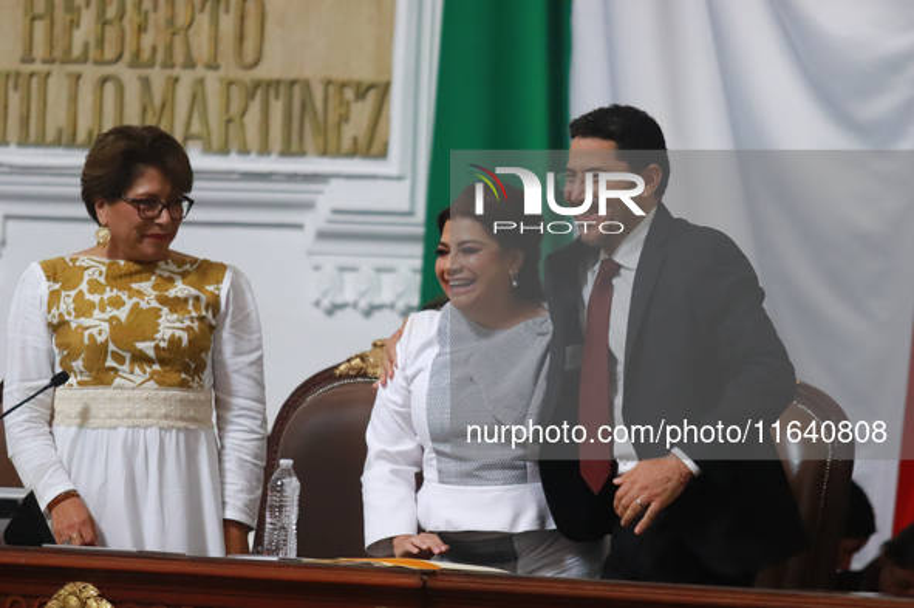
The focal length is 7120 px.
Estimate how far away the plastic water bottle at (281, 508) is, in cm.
1257.3
